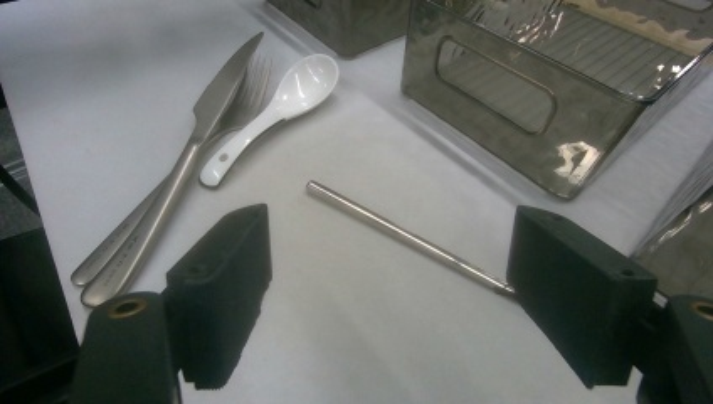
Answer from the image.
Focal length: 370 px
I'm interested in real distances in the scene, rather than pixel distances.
How distant is pixel (41, 255) from pixel (564, 265)?
Roughly 12.5 inches in a straight line.
What's the depth to pixel (665, 159)?
I'd estimate 9.8 inches.
Quick one: depth of pixel (29, 310)?
It's 8.7 inches away.
How far does pixel (443, 49) sit from pixel (665, 159)?
The distance is about 6.8 inches.
Which is the far one, pixel (564, 265) or pixel (303, 347)?
Pixel (303, 347), by depth.
What's the distance to pixel (256, 276) from the camera position?
About 3.4 inches.
What's the straight distance from pixel (303, 347) over to pixel (29, 310)?
I'd say 7.1 inches.
Find the distance between pixel (41, 255) and the camera.
Pixel (41, 255) sits about 10.0 inches away.
